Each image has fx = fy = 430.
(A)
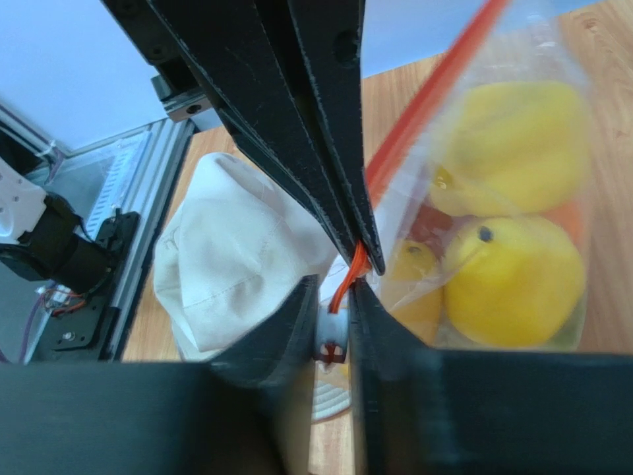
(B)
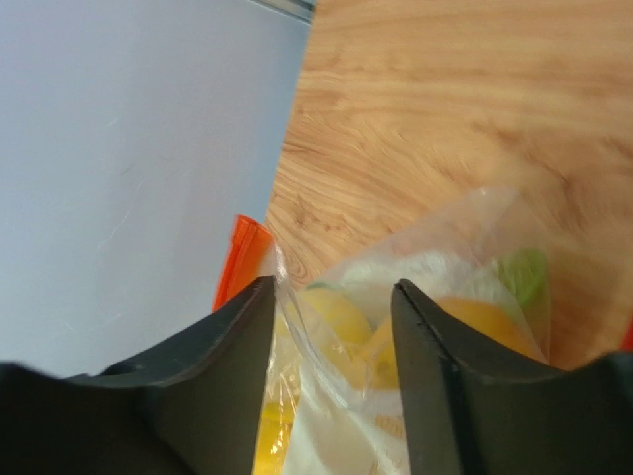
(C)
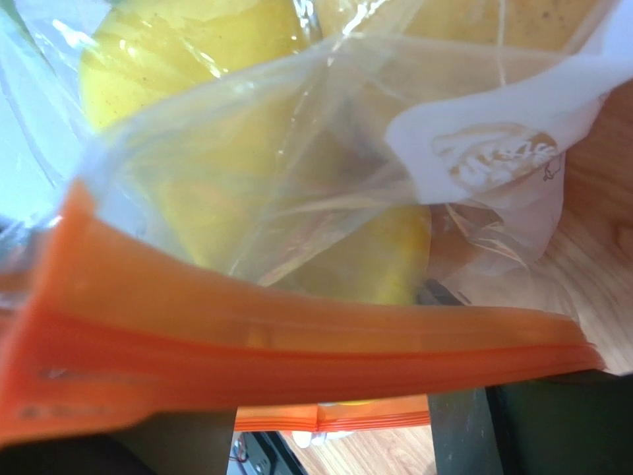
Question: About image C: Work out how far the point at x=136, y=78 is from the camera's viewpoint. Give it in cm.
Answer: 18.1 centimeters.

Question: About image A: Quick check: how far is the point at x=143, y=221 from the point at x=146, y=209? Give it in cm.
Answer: 2.4 centimeters.

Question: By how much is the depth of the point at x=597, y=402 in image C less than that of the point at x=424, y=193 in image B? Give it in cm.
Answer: 31.5 centimeters.

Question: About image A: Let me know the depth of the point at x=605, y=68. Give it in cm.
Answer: 41.4 centimeters.

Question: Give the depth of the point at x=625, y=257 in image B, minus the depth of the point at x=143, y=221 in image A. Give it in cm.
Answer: -39.8 centimeters.

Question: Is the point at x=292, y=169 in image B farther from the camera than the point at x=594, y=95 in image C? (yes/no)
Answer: Yes.

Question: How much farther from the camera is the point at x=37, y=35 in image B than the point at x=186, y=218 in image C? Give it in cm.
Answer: 34.6 centimeters.

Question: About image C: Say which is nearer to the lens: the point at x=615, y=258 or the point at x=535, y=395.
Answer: The point at x=535, y=395.

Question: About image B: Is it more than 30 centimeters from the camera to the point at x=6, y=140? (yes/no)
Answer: Yes.

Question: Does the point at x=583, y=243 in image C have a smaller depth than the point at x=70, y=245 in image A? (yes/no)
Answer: Yes.

